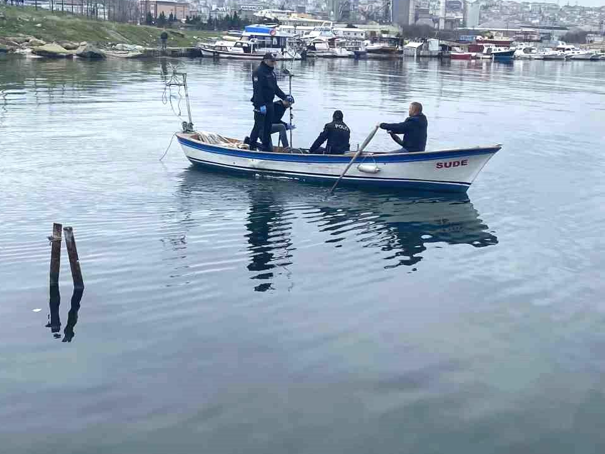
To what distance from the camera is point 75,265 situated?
51.0ft

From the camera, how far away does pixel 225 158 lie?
2710cm

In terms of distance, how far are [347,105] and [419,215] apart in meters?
33.1

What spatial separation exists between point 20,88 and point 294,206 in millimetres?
41375

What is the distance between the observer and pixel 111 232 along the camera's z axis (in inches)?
799

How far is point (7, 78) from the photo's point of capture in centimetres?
6730

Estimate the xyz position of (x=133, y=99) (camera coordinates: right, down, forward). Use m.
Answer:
(-11.34, -8.59, 54.33)

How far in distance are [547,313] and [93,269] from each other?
923cm

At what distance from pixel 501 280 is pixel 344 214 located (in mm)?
6339

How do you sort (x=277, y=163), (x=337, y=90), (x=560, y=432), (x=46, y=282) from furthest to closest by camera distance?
(x=337, y=90)
(x=277, y=163)
(x=46, y=282)
(x=560, y=432)

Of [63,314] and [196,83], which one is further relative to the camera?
[196,83]

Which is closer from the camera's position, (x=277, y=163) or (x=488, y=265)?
(x=488, y=265)

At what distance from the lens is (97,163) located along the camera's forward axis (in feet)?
97.0

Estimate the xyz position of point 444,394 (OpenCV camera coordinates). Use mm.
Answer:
(2119, 2480, 12171)

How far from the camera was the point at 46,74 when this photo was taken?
73306mm

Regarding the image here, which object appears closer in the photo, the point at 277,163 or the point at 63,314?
the point at 63,314

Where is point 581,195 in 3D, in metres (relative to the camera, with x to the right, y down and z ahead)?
(9.16, -1.04, 26.36)

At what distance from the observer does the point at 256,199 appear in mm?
24472

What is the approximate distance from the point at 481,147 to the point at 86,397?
15.3 meters

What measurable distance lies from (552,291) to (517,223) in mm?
5974

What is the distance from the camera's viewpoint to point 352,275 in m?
17.6

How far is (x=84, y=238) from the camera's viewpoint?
19542 millimetres

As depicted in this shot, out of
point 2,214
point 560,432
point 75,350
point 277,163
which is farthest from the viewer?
point 277,163
